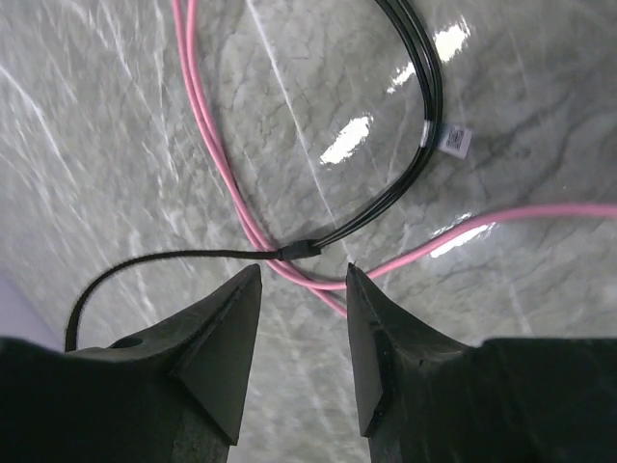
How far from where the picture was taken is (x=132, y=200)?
0.982ft

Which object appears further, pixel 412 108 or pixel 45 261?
pixel 45 261

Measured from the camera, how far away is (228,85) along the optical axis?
0.637 feet

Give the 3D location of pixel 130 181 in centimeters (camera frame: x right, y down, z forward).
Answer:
(-14.1, -3.6, 28.8)

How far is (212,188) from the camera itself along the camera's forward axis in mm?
239

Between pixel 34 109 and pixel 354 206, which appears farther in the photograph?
pixel 34 109

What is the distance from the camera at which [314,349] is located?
260 mm

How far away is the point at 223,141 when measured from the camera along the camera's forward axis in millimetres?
215

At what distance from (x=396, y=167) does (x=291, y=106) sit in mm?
58

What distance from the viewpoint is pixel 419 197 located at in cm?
16.6

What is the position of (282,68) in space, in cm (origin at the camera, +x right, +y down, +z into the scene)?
(-1.5, -7.4, 17.3)

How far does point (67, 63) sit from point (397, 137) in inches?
9.59

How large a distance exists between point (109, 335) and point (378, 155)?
46.9 centimetres

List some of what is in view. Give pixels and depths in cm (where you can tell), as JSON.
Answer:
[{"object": "pink cable", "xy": [213, 145]}, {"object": "white tag", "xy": [450, 140], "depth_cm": 14.7}]

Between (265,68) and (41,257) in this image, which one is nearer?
(265,68)

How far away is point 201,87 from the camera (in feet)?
0.63

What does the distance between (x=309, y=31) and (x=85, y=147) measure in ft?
0.76

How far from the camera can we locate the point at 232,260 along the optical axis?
0.26 m
